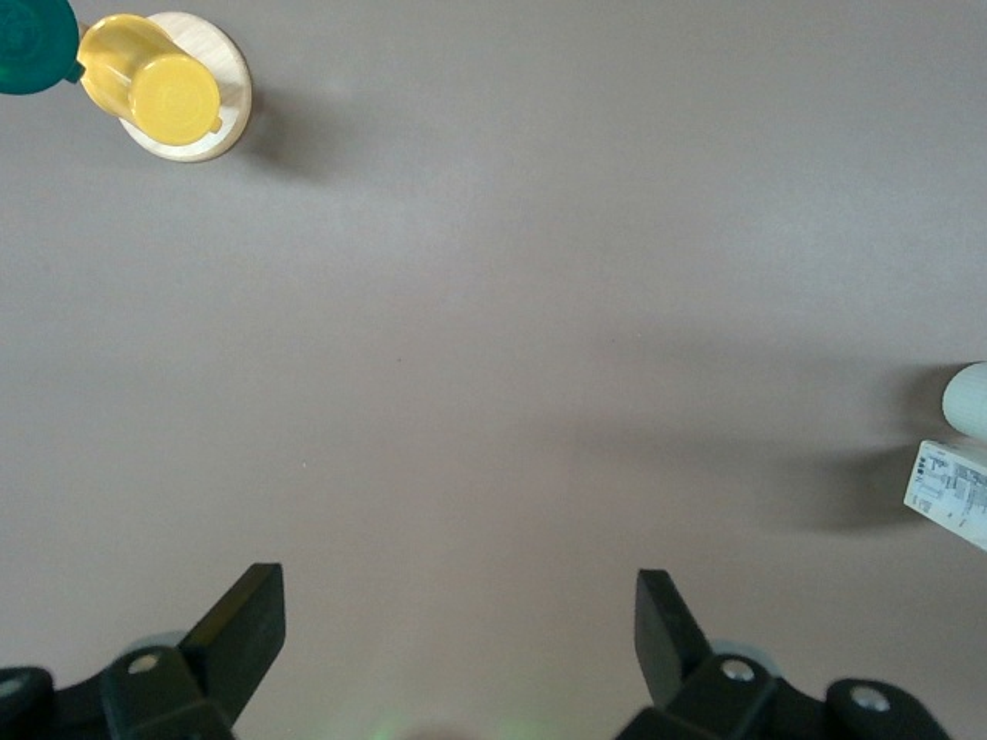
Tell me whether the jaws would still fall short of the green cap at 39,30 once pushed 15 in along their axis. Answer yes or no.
no
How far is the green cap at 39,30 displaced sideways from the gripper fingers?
244 mm left or so.
